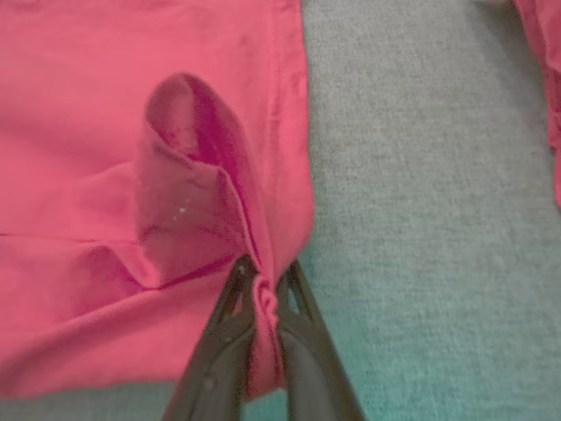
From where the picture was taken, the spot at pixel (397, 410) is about 11.1 cm away.
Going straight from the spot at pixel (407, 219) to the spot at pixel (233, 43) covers 11.4 cm.
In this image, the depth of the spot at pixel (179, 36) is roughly 19.0 cm.
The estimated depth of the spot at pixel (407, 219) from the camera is 14.0 cm.
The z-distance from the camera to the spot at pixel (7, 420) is 11.5 cm.
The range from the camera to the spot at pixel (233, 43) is 18.4 cm.
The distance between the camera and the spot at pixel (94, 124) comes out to 15.6 cm.
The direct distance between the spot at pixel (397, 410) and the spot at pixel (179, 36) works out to 18.3 cm.
